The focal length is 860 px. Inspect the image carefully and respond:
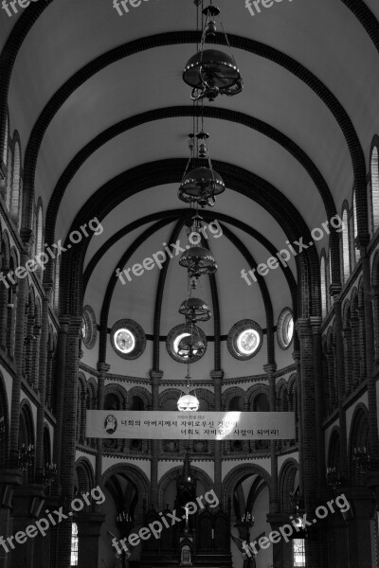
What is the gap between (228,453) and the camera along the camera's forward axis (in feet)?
149

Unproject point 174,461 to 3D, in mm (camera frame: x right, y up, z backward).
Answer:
(-777, -9400, -45688)

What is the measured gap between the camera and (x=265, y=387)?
1805 inches

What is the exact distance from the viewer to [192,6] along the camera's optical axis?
91.5ft

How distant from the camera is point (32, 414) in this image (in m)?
29.8

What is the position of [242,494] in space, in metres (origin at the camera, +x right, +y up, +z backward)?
(2.89, -11.57, -47.38)

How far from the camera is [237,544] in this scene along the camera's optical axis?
1784 inches

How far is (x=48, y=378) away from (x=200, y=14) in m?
15.4

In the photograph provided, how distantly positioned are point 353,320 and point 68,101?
12615 millimetres

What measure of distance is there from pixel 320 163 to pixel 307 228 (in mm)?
5067

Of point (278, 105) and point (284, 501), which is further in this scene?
point (284, 501)

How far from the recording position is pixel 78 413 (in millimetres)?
42438

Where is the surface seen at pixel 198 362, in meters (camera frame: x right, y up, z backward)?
(0.50, -4.37, -48.31)

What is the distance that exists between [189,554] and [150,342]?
11798mm

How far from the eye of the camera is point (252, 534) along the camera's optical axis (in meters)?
47.0

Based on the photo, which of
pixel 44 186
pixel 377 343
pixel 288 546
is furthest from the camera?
pixel 288 546

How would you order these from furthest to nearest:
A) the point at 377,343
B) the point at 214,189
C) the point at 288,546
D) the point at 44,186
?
the point at 288,546
the point at 44,186
the point at 377,343
the point at 214,189

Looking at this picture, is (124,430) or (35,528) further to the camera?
(124,430)

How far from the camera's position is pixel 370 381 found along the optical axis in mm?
26578

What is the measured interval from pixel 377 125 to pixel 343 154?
3.74 meters

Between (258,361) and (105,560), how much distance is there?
43.7 feet

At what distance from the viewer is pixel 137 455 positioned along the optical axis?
4500 cm

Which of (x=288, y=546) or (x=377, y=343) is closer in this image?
(x=377, y=343)
